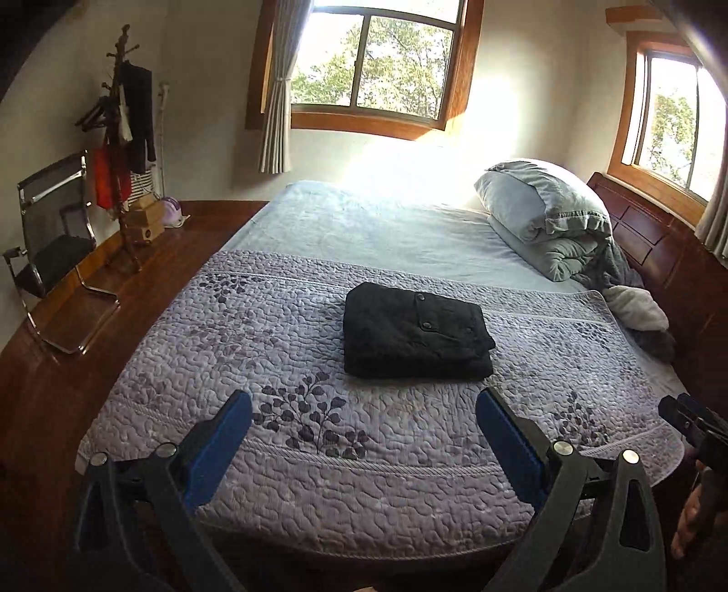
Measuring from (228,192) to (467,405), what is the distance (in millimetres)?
2483

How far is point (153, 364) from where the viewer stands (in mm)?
446

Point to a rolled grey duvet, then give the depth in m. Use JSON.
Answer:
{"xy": [546, 204], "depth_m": 0.989}

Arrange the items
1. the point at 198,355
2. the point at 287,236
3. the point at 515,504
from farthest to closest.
the point at 287,236
the point at 198,355
the point at 515,504

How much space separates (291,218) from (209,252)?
1077mm

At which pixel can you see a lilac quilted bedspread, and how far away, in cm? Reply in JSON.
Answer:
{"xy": [319, 478], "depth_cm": 36.5}

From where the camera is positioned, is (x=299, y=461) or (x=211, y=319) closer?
(x=299, y=461)

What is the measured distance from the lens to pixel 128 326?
114.2cm

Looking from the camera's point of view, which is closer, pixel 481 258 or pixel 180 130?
pixel 481 258

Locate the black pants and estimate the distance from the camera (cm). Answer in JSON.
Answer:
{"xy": [417, 336], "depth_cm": 60.0}

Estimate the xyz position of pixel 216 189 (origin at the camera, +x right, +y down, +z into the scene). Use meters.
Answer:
(-1.323, -1.084, 2.105)

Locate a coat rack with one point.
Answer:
[123, 150]

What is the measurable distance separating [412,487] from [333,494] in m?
0.125

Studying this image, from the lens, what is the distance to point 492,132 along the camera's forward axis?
176.9cm

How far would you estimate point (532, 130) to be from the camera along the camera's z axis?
1702 millimetres

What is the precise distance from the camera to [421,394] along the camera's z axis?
0.521 metres

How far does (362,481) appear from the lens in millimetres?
371

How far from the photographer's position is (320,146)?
6.247ft

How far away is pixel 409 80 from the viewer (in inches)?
64.83

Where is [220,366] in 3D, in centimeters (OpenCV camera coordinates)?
(-27.7, 11.2, 48.6)

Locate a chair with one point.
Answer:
[55,227]

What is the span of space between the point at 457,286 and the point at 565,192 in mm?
739
